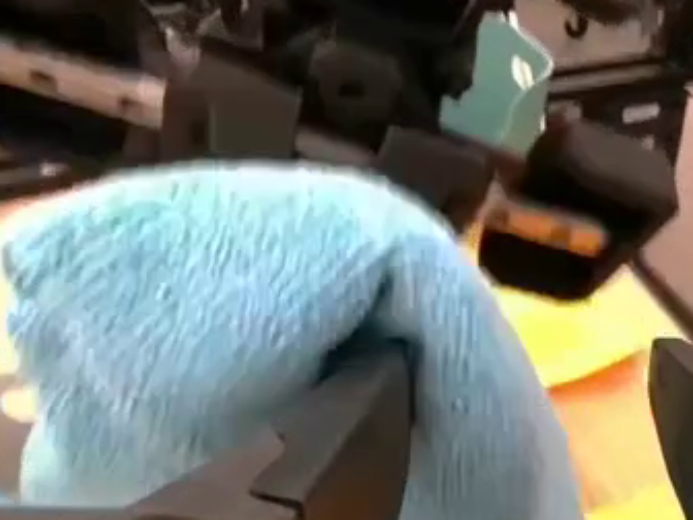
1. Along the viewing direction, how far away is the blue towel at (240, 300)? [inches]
3.8 inches
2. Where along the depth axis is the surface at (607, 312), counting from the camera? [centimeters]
43.3 centimeters
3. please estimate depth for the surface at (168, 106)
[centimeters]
16.3 centimeters
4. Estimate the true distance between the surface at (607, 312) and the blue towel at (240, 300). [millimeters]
387 millimeters
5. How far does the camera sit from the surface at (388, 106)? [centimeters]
17.1 centimeters
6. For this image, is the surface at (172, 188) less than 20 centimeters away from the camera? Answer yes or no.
Yes
